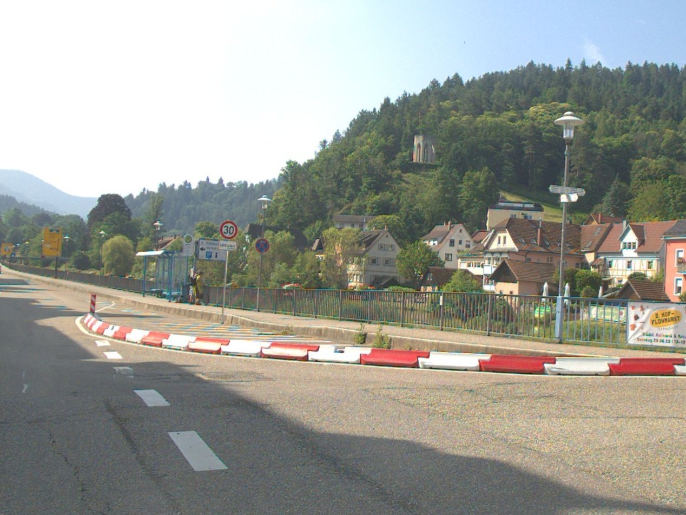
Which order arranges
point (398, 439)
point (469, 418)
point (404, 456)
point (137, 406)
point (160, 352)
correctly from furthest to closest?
point (160, 352) → point (137, 406) → point (469, 418) → point (398, 439) → point (404, 456)

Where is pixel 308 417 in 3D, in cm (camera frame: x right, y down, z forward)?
(-35, 152, 874)

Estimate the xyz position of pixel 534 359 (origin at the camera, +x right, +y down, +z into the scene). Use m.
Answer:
(3.02, 1.53, 13.64)

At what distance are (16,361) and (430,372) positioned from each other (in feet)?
21.1

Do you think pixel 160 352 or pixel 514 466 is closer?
pixel 514 466

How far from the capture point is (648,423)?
334 inches

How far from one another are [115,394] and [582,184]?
10517mm

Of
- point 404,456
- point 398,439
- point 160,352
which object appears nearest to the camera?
point 404,456

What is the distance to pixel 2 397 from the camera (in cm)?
979

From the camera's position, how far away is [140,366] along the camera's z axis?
13655 millimetres

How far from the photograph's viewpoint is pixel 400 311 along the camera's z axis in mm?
23029

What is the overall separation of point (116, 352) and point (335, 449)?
386 inches

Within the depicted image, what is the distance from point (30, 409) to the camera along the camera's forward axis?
29.6 feet

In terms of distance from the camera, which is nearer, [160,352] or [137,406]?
[137,406]

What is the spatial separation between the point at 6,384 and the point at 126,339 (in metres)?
8.17

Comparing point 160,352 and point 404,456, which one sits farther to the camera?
point 160,352

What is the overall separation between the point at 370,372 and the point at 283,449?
602 centimetres

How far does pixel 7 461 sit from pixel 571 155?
13.1 meters

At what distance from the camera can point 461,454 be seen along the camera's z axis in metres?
6.98

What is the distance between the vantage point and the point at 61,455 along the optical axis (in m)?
6.86

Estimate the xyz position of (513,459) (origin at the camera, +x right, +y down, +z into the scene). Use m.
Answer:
(1.34, 1.51, 6.80)

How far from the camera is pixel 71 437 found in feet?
24.3

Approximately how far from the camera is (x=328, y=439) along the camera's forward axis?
24.7 feet
